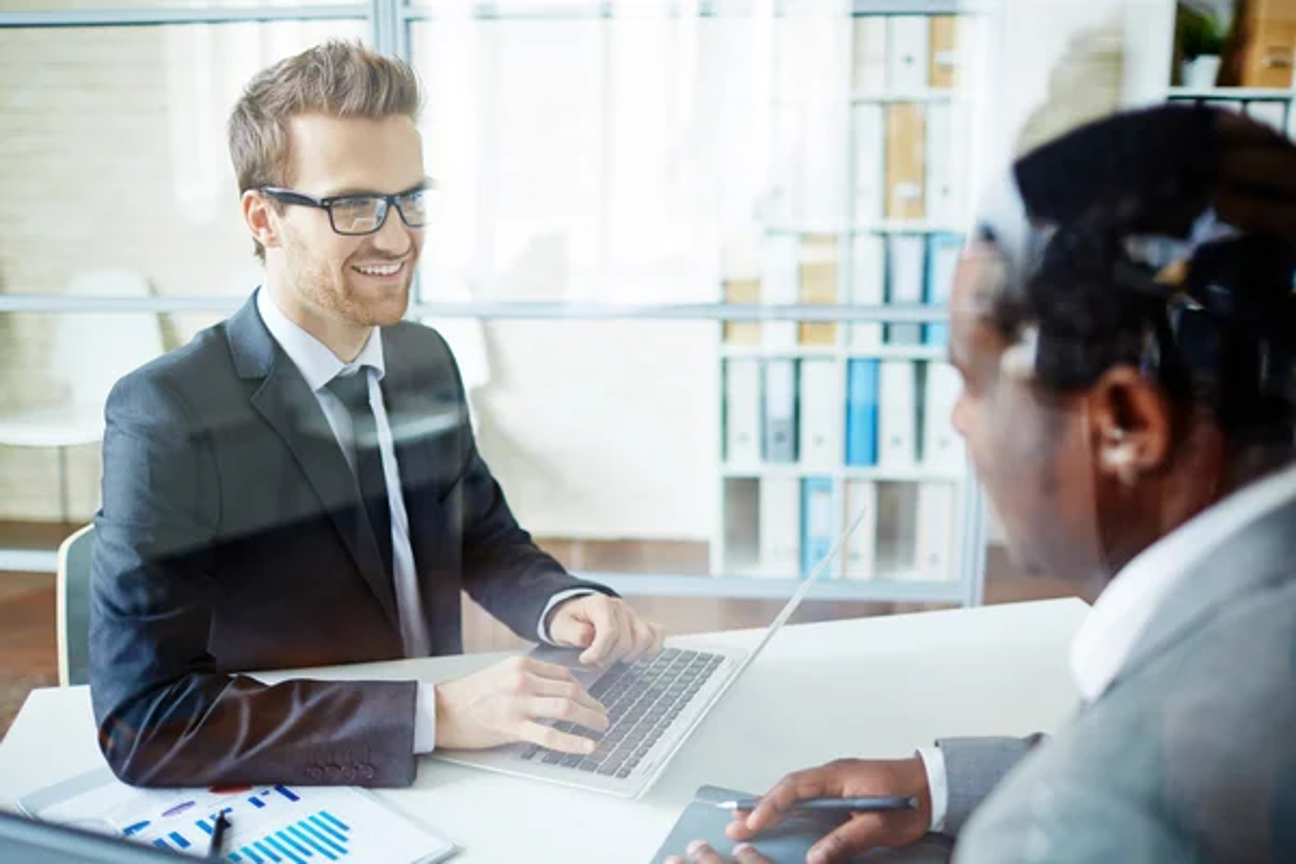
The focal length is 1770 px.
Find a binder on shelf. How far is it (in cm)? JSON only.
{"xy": [869, 165], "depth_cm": 449.4}
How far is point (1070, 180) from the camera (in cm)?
206.6
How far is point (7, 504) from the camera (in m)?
3.91
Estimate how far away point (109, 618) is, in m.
3.24
